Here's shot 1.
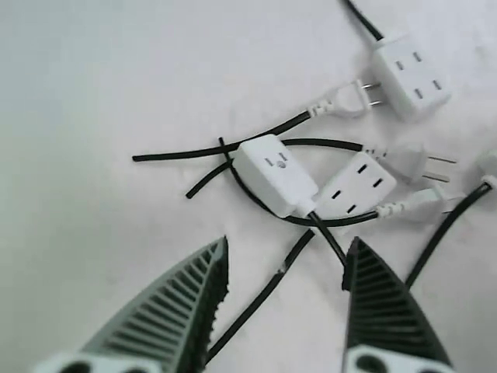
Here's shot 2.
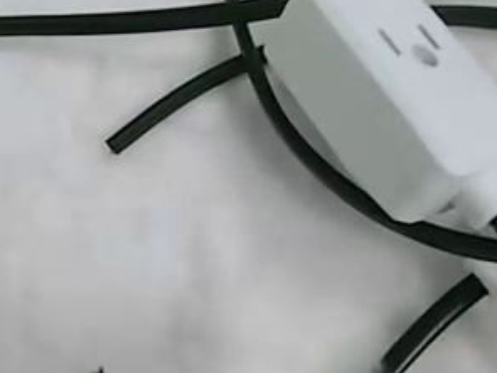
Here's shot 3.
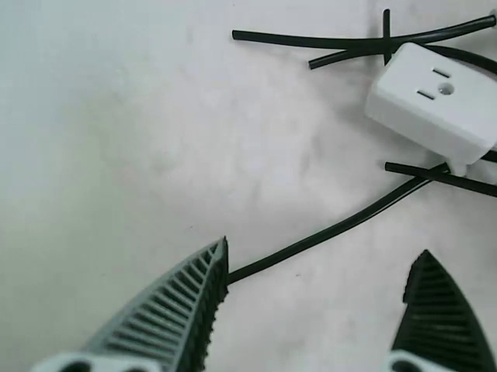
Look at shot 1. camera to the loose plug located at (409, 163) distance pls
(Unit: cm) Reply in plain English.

It's roughly 22.5cm from the lens.

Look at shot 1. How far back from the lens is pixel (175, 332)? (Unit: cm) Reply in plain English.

Somewhere near 8.6cm.

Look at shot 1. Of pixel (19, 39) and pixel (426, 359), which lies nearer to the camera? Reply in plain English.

Going with pixel (426, 359).

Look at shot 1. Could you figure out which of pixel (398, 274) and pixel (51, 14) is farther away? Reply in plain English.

The more distant is pixel (51, 14).

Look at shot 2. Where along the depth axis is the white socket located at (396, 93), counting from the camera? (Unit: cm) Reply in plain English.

Its depth is about 14.1cm.

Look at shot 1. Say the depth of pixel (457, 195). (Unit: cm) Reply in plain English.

It's 21.8cm away.

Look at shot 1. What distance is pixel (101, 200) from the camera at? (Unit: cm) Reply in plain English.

It's roughly 24.7cm from the lens.

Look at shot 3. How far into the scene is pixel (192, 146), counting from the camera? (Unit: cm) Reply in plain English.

I'd say 18.4cm.

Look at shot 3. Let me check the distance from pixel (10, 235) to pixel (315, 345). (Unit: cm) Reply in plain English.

About 16.9cm, straight-line.

